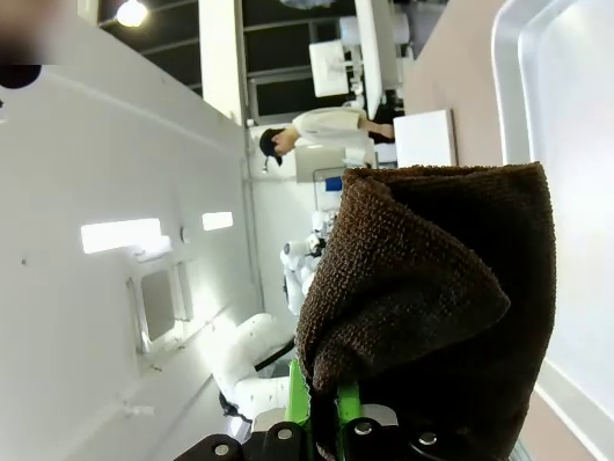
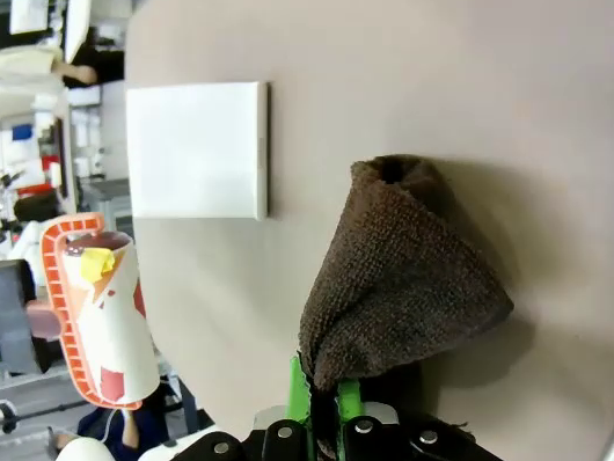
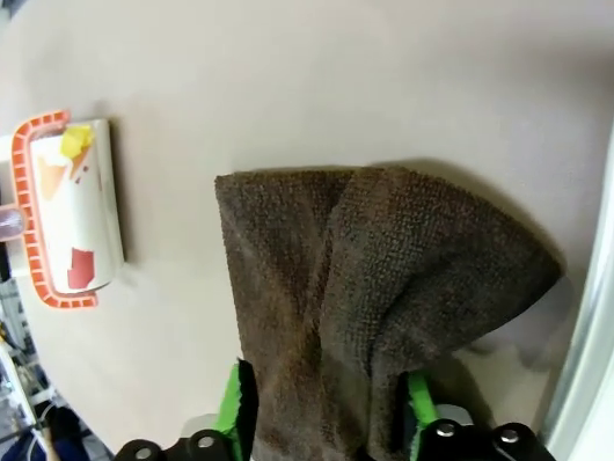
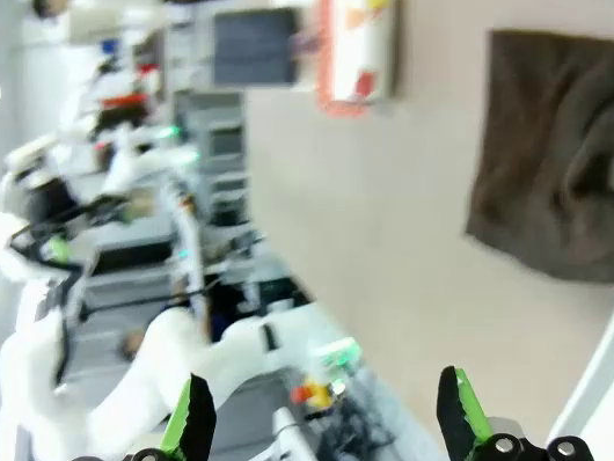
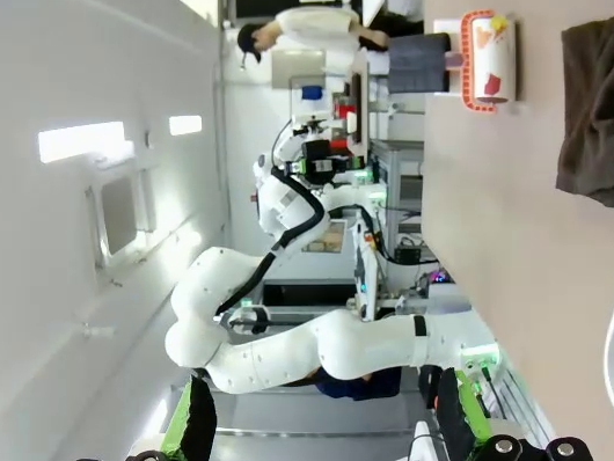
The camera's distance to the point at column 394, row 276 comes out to 8 ft.
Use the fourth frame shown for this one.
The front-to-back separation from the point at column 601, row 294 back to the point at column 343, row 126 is 1 ft.
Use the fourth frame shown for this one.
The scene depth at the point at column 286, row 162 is 2 ft.
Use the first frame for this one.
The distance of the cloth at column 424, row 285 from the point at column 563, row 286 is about 1 ft.
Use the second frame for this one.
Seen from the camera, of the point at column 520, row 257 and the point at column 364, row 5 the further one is the point at column 364, row 5.
